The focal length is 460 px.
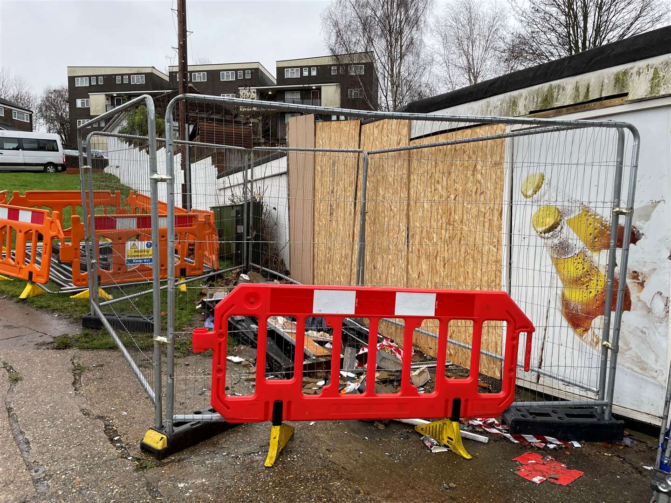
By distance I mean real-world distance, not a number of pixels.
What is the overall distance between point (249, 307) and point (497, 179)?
3.04m

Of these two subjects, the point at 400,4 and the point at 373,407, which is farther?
the point at 400,4

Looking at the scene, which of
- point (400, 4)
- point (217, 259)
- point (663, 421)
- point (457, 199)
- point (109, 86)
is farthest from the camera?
point (109, 86)

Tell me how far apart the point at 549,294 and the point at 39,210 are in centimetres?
697

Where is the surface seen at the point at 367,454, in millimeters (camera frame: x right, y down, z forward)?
(240, 1525, 3436)

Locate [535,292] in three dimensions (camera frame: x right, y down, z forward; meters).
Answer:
(1.99, 0.41, 4.55)

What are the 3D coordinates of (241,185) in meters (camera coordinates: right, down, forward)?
(-1.81, -1.26, 8.76)

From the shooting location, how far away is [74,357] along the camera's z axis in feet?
16.3

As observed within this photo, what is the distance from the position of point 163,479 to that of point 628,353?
382cm

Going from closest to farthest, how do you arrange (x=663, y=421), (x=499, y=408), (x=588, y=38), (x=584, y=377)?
(x=663, y=421), (x=499, y=408), (x=584, y=377), (x=588, y=38)

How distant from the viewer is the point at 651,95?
3633 millimetres

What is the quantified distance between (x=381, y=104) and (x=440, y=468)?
28706 millimetres

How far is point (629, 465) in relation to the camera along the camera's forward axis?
11.2ft

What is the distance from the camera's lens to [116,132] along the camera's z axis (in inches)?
191

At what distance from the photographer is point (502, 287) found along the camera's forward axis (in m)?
4.80

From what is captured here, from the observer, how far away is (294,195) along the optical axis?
8.16 m

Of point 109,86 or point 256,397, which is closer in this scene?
point 256,397

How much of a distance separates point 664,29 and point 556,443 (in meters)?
3.38

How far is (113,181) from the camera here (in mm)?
5039

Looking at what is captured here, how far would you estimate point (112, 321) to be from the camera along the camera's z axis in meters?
5.49

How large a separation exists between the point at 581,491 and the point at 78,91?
213 feet

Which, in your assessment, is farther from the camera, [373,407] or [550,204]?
[550,204]

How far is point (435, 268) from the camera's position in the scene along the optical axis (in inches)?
213
